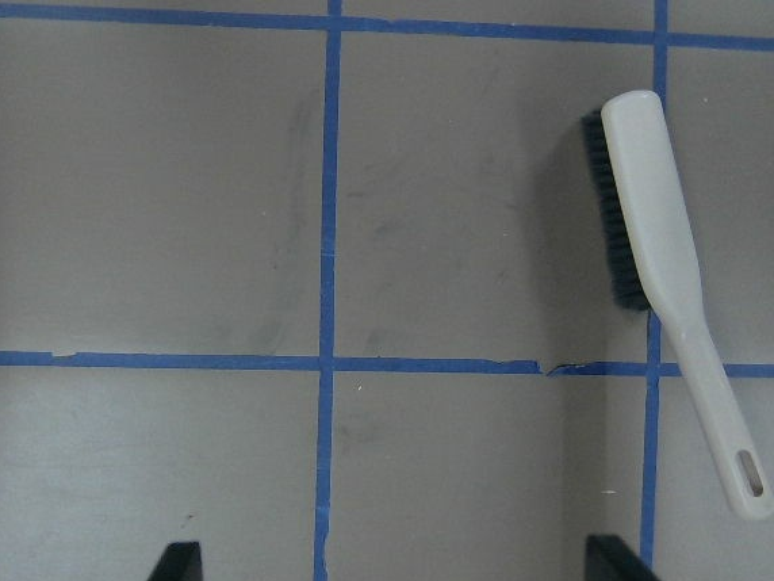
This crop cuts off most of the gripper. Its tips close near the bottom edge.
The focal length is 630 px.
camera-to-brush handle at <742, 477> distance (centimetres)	36.8
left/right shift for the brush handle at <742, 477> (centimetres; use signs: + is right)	+22.1
